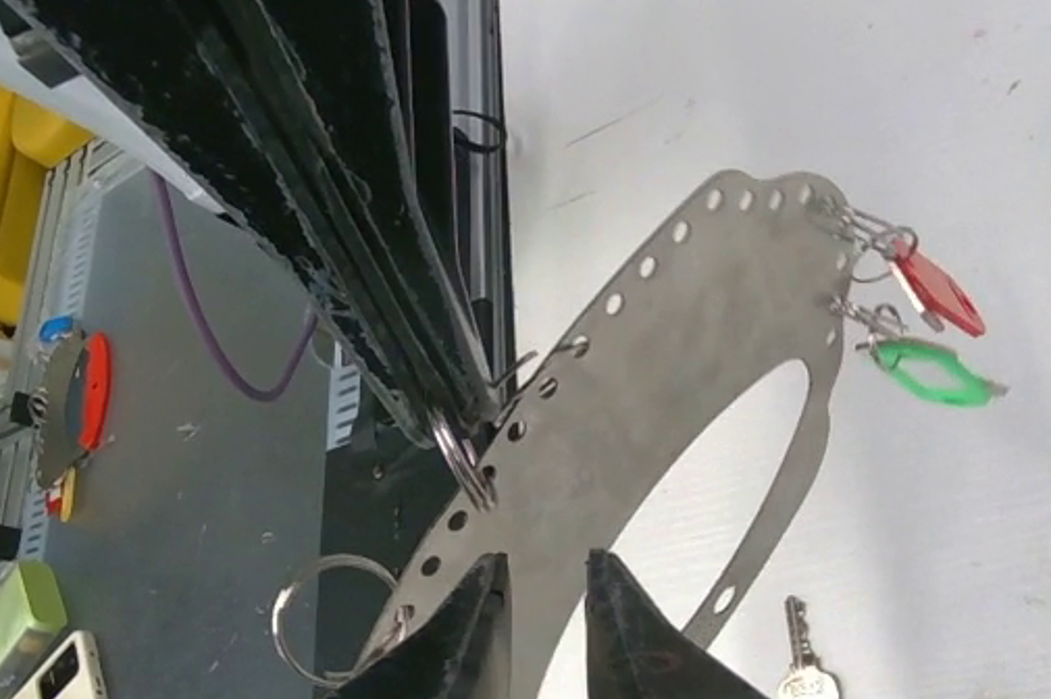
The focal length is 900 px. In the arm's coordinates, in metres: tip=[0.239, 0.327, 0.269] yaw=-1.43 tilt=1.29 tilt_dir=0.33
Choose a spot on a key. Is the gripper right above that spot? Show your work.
Key: pixel (808, 685)
Spot straight below the gripper: (906, 697)
Error right in the picture ≈ -0.038 m
Error up in the picture ≈ 0.006 m
Picture right, in the arm's axes = (cos(yaw), sin(yaw)) = (cos(-1.43), sin(-1.43)) = (0.140, -0.990)
Picture up, in the arm's axes = (-sin(yaw), cos(yaw)) = (0.990, 0.140)
Move = error right × picture right + error up × picture up = -0.038 × (0.140, -0.990) + 0.006 × (0.990, 0.140) = (0.001, 0.038) m
Goal = tip + move = (0.239, 0.327) + (0.001, 0.038) = (0.240, 0.365) m
Length of the move = √(0.001² + 0.038²) = 0.038 m
Lined up (within 0.02 m)? 0.038 ≥ 0.02, so no
